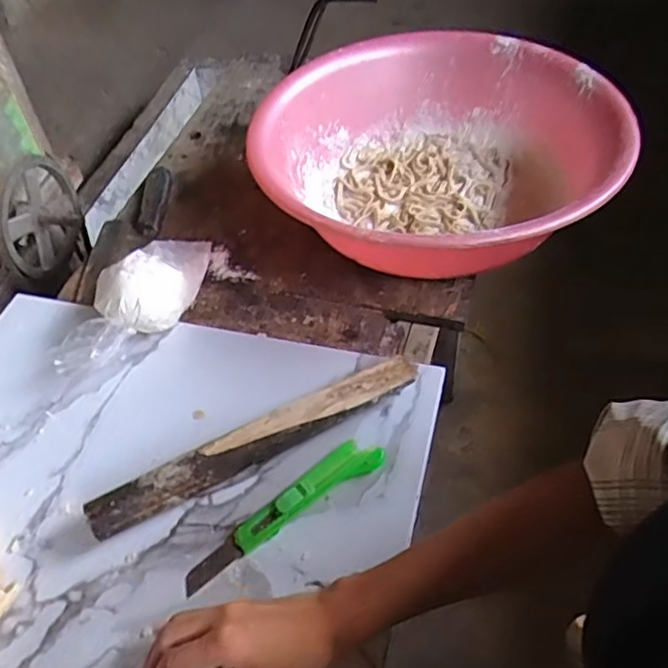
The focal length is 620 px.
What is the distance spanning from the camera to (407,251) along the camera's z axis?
0.598 meters

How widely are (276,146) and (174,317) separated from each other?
9.14 inches

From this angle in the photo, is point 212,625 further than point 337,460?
No

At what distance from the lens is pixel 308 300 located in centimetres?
69.7

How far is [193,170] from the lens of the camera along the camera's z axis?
88.2 centimetres

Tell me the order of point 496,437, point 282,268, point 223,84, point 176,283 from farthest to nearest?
point 496,437
point 223,84
point 282,268
point 176,283

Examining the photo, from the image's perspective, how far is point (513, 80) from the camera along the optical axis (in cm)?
81.0

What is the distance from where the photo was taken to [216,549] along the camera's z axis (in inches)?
20.07

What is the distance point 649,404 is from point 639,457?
5.3 cm

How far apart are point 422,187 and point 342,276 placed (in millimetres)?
172

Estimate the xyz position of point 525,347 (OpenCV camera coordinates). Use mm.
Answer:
(585, 40, 1904)

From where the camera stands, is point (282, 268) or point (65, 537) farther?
point (282, 268)

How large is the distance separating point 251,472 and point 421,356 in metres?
0.592

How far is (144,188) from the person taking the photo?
32.68 inches

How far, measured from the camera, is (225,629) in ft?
1.316

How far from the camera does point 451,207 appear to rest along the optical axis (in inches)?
29.60

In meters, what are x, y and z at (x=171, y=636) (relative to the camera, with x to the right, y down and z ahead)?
(-0.110, 0.204, 0.420)

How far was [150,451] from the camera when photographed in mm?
581

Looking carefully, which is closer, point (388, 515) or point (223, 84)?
point (388, 515)

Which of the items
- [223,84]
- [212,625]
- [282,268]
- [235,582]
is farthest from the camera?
[223,84]

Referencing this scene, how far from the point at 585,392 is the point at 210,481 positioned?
1.245 meters

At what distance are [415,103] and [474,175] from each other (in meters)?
0.172

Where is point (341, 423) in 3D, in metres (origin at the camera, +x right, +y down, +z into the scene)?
(0.007, 0.081, 0.563)
